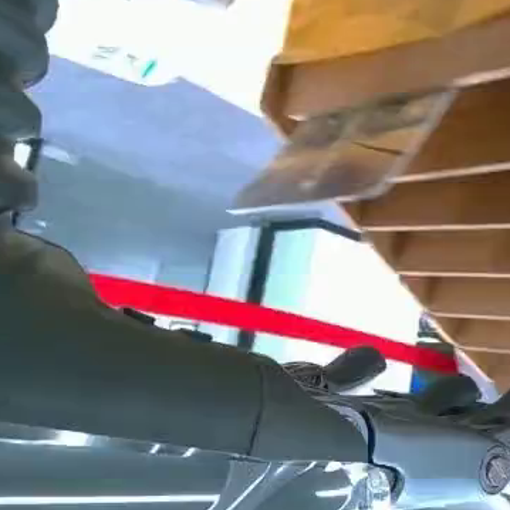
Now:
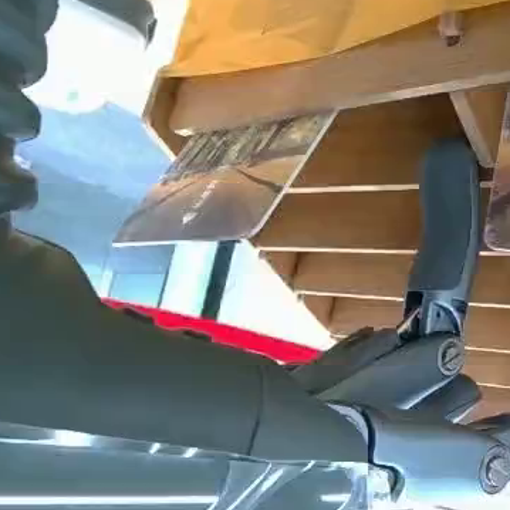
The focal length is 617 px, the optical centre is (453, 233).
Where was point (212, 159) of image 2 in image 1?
[328, 136]
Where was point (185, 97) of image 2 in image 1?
[296, 83]
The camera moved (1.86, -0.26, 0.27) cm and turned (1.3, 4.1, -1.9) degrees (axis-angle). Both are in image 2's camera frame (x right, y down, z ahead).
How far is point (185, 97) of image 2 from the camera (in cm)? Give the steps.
Same point in image 1: (296, 83)
Lens distortion: small
Corrected for the turn = (296, 83) rotated by (-1.3, -4.1, 1.9) degrees = (254, 89)
Parallax in x = 254 - 185 = 69 px
Pixels from centre = 254 - 453 = -199 px
Depth = (focal length · move right - pixels from centre · move ahead) / parallax = (617 · 1.86 - (-199) · 0.27) / 69 = (1147.62 - (-53.73)) / 69 = 1201.35 / 69 = 17.4 cm
